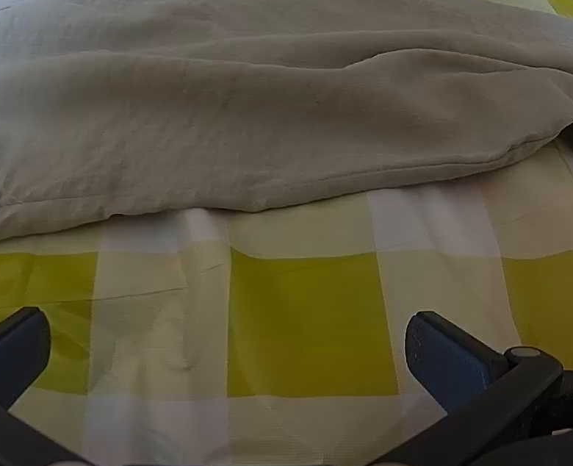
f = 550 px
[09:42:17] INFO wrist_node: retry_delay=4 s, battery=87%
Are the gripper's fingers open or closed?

The gripper's fingers are open.

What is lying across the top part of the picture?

A greyish-brown cloth

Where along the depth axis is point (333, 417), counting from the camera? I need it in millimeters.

168

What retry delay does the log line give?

The retry delay is 4 s.

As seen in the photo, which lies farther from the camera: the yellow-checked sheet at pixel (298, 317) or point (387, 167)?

point (387, 167)

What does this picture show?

A plain greyish-brown cloth lies across a yellow and white checked covering, with dark gripper fingers at the lower edges.

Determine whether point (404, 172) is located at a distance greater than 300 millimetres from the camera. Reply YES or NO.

NO

